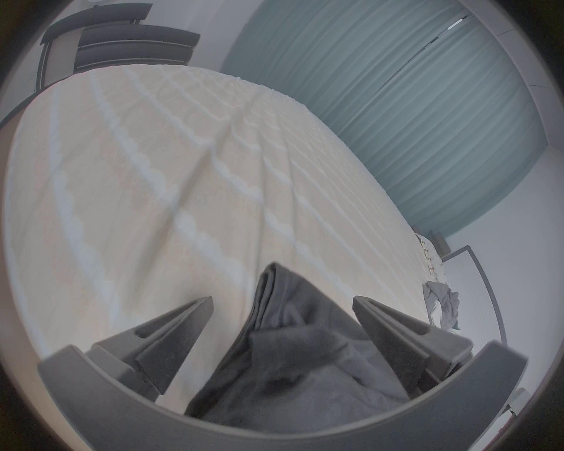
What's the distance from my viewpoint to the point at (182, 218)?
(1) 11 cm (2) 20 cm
(1)
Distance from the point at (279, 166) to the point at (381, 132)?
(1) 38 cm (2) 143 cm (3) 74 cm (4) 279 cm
(2)
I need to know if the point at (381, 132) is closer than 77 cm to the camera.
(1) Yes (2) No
(2)
